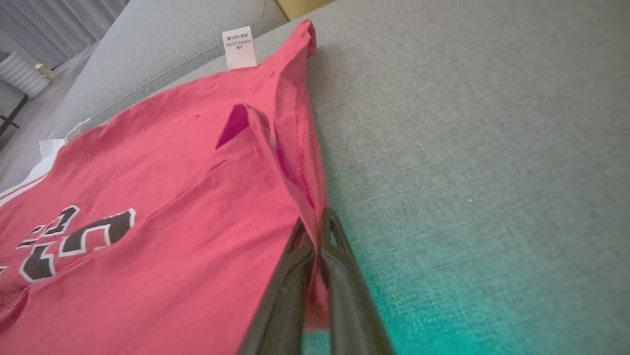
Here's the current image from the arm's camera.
The additional distance from the camera to point column 197, row 101, beyond point column 507, row 317, is 12.3 cm.
The additional distance from the camera to point column 178, row 139, beyond point column 554, row 138, is 7.9 cm.
The additional distance from the camera to point column 63, row 237, beyond point column 350, row 284, is 8.5 cm.
The estimated depth of point column 347, row 115 from the camera is 15.5 cm.
Measured point to point, point column 554, row 138 and point column 347, row 115 are 10.6 cm apart.
As the crow flies, point column 350, row 284 to point column 63, row 237 is 19.6 cm.
